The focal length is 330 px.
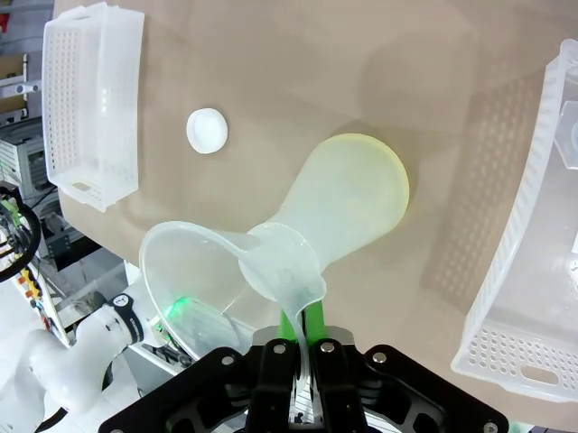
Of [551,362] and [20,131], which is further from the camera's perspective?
[20,131]

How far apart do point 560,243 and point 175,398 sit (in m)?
0.330

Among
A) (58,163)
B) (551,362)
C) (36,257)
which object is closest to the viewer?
(551,362)

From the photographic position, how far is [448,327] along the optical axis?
1.049ft

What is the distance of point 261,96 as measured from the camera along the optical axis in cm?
32.6

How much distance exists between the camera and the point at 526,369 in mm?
245

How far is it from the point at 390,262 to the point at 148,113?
365 millimetres

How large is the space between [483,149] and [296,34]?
0.205m

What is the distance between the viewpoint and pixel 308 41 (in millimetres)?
283

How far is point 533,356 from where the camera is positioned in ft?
0.816

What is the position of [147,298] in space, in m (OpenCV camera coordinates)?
(-0.333, 0.181, 0.703)

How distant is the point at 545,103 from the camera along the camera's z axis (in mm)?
186

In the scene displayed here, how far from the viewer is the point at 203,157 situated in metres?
0.389

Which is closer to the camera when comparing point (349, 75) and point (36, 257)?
point (349, 75)

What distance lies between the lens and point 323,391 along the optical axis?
0.267ft

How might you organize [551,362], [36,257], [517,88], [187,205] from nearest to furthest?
1. [517,88]
2. [551,362]
3. [187,205]
4. [36,257]

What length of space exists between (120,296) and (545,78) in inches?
32.75

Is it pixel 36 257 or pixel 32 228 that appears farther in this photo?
pixel 36 257

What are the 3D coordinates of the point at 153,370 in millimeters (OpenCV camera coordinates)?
(-414, 455, 866)

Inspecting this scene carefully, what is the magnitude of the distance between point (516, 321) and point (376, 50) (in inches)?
12.13

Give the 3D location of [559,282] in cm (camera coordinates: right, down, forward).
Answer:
(27.0, 6.2, 24.5)

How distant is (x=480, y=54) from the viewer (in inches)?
8.62

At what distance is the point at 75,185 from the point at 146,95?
21.2 cm
